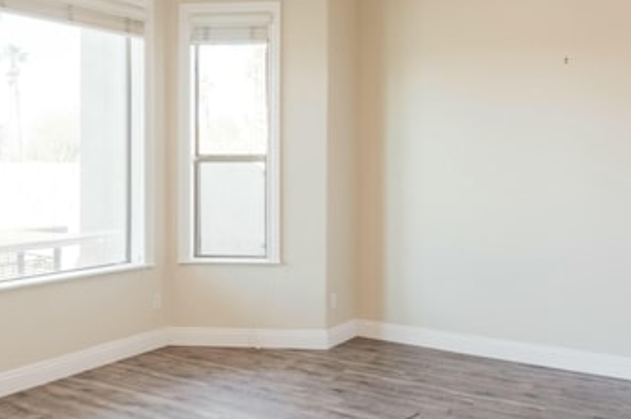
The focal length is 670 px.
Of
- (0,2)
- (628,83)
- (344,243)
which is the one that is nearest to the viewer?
(0,2)

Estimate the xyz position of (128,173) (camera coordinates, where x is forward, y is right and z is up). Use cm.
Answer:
(491, -140, 27)

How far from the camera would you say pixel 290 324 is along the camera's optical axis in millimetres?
5120

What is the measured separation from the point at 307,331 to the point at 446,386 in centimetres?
119

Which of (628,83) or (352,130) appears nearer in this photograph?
(628,83)

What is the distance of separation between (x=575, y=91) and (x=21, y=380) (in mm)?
4030

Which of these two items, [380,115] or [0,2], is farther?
[380,115]

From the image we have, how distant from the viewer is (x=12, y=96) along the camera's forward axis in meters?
4.11

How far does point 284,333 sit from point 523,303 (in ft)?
5.66

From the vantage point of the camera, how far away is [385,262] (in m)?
5.42

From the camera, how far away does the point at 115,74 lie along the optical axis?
4.80 m

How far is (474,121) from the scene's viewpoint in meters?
4.99

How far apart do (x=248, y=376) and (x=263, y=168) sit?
158 centimetres

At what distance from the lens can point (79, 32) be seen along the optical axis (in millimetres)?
4515

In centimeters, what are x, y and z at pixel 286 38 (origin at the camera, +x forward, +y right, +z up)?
(501, -23, 130)

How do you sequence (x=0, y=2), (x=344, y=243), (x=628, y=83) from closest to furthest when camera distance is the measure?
(x=0, y=2)
(x=628, y=83)
(x=344, y=243)

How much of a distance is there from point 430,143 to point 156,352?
2580 mm

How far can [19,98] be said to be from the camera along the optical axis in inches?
164

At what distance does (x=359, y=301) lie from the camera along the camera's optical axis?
18.2ft

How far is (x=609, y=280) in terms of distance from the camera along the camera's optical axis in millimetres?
4597

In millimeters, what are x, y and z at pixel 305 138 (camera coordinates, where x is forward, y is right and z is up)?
(5051, -85, 545)

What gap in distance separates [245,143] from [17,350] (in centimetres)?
217

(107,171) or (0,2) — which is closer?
(0,2)
